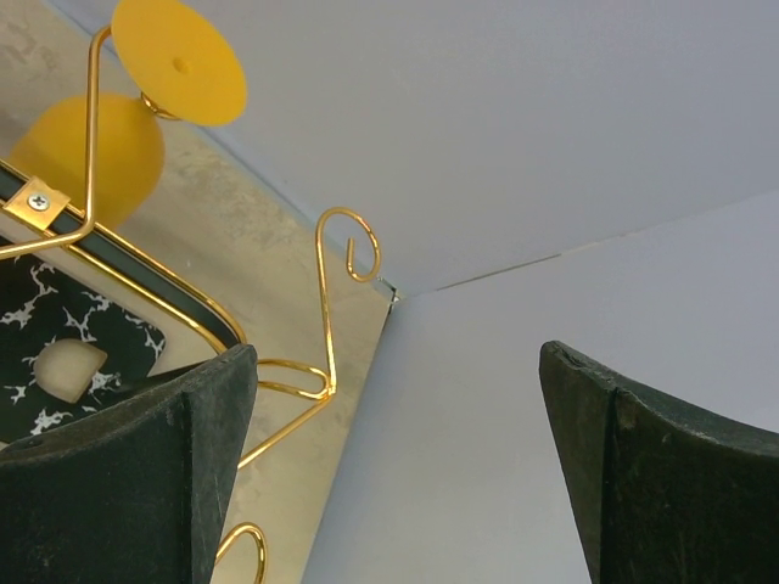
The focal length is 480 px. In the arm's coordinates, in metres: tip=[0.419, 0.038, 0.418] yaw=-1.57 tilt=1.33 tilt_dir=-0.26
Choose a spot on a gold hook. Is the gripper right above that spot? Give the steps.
Gold hook: at (323, 392)
Going straight down, the gripper lands at: (68, 421)
Gap right in the picture ≈ 0.061 m
Gap up in the picture ≈ 0.004 m
Picture right, in the arm's axes = (cos(yaw), sin(yaw)) = (cos(-1.57), sin(-1.57)) = (0.001, -1.000)
Picture up, in the arm's axes = (-sin(yaw), cos(yaw)) = (1.000, 0.001)
Move = gap right × picture right + gap up × picture up = 0.061 × (0.001, -1.000) + 0.004 × (1.000, 0.001) = (0.004, -0.061) m
Target = tip + move = (0.419, 0.038) + (0.004, -0.061) = (0.423, -0.023) m
Distance to move = √(0.004² + (-0.061)²) = 0.061 m
Lined up (within 0.02 m)? 0.061 ≥ 0.02, so no
